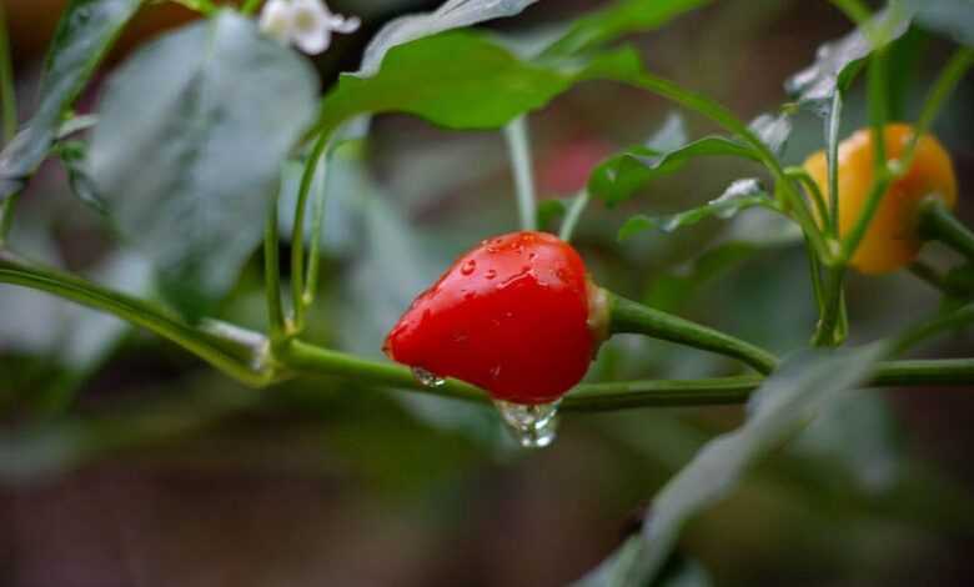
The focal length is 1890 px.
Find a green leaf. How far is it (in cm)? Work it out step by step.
Location: (199, 149)
Edges: (164, 294), (234, 14)
Span in the image = sqrt((234 - 164)^2 + (294 - 14)^2) = 289 px
Actual span: about 3.1 cm
Distance from the camera = focal length * actual span / span in the image = 1890 * 3.1 / 289 = 20.3 cm
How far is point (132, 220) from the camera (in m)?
0.199
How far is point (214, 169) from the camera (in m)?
0.201
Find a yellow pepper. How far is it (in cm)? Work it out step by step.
Location: (895, 202)
Edges: (874, 274), (898, 124)
Span in the image = sqrt((898 - 874)^2 + (274 - 124)^2) = 152 px
Actual span: about 2.0 cm
Distance from the camera = focal length * actual span / span in the image = 1890 * 2.0 / 152 = 24.9 cm
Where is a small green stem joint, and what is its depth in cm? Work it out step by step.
Location: (684, 332)
Edges: (609, 309), (777, 362)
Span in the image = sqrt((777 - 609)^2 + (362 - 309)^2) = 176 px
Actual span: about 2.1 cm
Distance from the camera = focal length * actual span / span in the image = 1890 * 2.1 / 176 = 22.6 cm
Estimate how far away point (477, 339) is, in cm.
22.5
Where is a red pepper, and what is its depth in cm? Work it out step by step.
Location: (506, 321)
Edges: (383, 349), (593, 296)
Span in the image = sqrt((593 - 383)^2 + (349 - 296)^2) = 217 px
Actual span: about 2.6 cm
Distance from the camera = focal length * actual span / span in the image = 1890 * 2.6 / 217 = 22.6 cm
